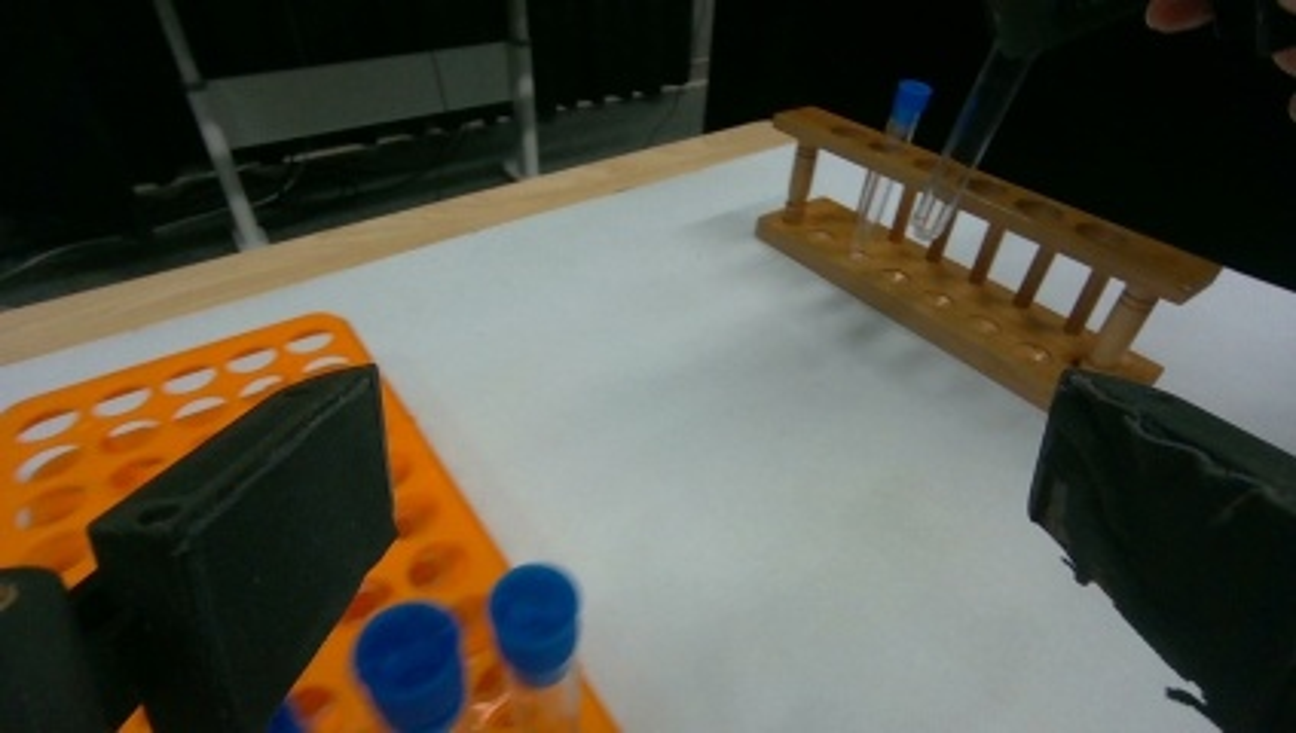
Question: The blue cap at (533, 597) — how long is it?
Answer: 2.1cm

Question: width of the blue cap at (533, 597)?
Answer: 1.4cm

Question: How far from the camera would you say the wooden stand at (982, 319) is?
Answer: 37.4cm

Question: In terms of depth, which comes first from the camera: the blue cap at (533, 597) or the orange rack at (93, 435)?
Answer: the blue cap

